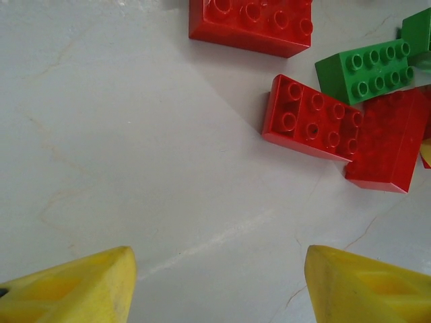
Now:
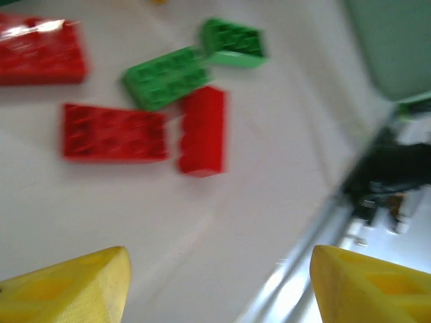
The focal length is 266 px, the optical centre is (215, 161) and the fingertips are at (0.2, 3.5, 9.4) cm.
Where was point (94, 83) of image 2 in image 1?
[297, 61]
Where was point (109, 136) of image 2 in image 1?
[312, 123]
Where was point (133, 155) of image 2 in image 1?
[326, 149]
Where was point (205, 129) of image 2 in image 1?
[399, 140]
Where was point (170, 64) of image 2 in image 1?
[381, 55]
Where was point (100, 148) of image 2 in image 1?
[301, 133]
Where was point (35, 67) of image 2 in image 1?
[267, 32]
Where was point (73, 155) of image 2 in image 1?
[278, 134]
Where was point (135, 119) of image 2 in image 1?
[336, 110]
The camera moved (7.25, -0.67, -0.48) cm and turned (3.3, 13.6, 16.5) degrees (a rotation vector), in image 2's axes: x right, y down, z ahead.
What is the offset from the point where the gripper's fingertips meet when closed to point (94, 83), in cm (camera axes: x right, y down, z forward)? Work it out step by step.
Same point in image 1: (297, 61)
Lens distortion: small
With the camera's turn undone = (297, 61) rotated by (-3.3, -13.6, -16.5) degrees = (204, 71)
Disparity in x = 204 − 94 = 110 px
Pixels from centre = 204 − 215 = -11 px
Depth = (focal length × move right − pixels from centre × move ahead) ÷ disparity = (266 × 7.25 − (-11) × (-0.48)) ÷ 110 = (1928.5 − 5.28) ÷ 110 = 1923.22 ÷ 110 = 17.5 cm
Right of the camera = (x − centre x) × depth ÷ focal length = (94 − 215) × 17.5 ÷ 266 = -8.0 cm
Down from the camera = (y − centre y) × depth ÷ focal length = (83 − 161) × 17.5 ÷ 266 = -5.1 cm
Offset = (right, down, depth) − fingertips = (-8.0, -5.1, 17.5) − (0.2, 3.5, 9.4) = (-8.2, -8.6, 8.1) cm
Would the fingertips close on that exact spot? no
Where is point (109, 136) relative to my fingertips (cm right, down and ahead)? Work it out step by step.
Same point in image 1: (312, 123)
Lens distortion: small
With the camera's turn undone = (312, 123) rotated by (-3.3, -13.6, -16.5) degrees = (234, 124)
Disparity in x = 234 − 109 = 125 px
Pixels from centre = 234 − 215 = 19 px
Depth = (focal length × move right − pixels from centre × move ahead) ÷ disparity = (266 × 7.25 − 19 × (-0.48)) ÷ 125 = (1928.5 − (-9.12)) ÷ 125 = 1937.62 ÷ 125 = 15.5 cm
Right of the camera = (x − centre x) × depth ÷ focal length = (109 − 215) × 15.5 ÷ 266 = -6.2 cm
Down from the camera = (y − centre y) × depth ÷ focal length = (136 − 161) × 15.5 ÷ 266 = -1.5 cm
Offset = (right, down, depth) − fingertips = (-6.2, -1.5, 15.5) − (0.2, 3.5, 9.4) = (-6.4, -5.0, 6.1) cm
Would the fingertips close on that exact spot? no
